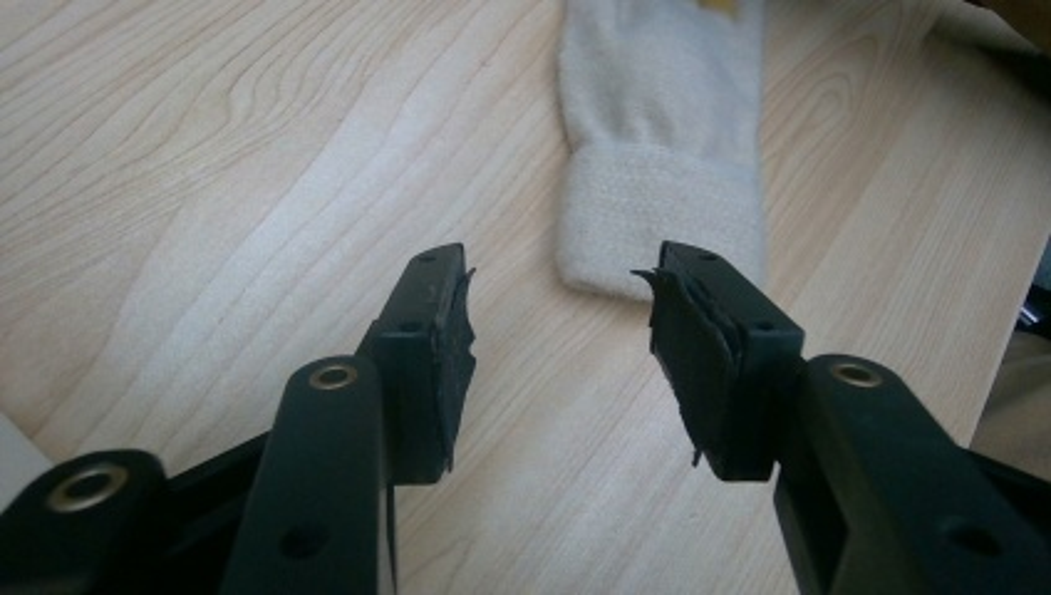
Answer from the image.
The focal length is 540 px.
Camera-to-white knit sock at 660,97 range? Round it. 20 cm
